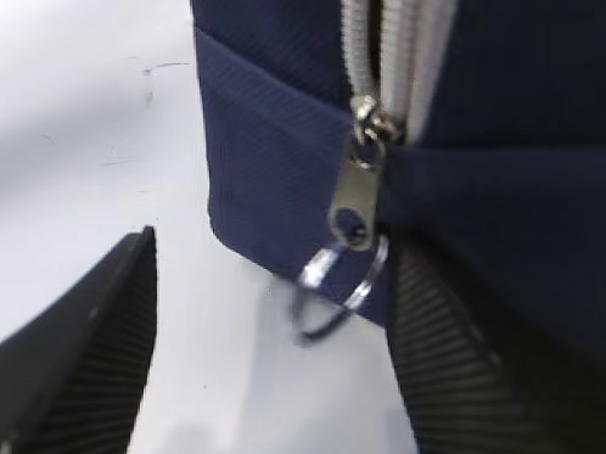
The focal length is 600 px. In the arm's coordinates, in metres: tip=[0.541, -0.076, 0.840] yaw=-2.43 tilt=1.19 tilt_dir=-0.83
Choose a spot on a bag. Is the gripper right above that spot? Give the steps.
Bag: at (460, 24)
Going straight down, the gripper lands at: (288, 402)
Error right in the image ≈ 0.030 m
Error up in the image ≈ 0.002 m
Image right, in the arm's axes = (cos(yaw), sin(yaw)) = (cos(-2.43), sin(-2.43)) = (-0.757, -0.653)
Image up, in the arm's axes = (-sin(yaw), cos(yaw)) = (0.653, -0.757)
Move = error right × image right + error up × image up = 0.030 × (-0.757, -0.653) + 0.002 × (0.653, -0.757) = (-0.021, -0.021) m
New position = tip + move = (0.541, -0.076) + (-0.021, -0.021) = (0.520, -0.097) m
Length of the move = √((-0.021)² + (-0.021)²) = 0.030 m
Lined up (within 0.02 m)? 0.030 ≥ 0.02, so no
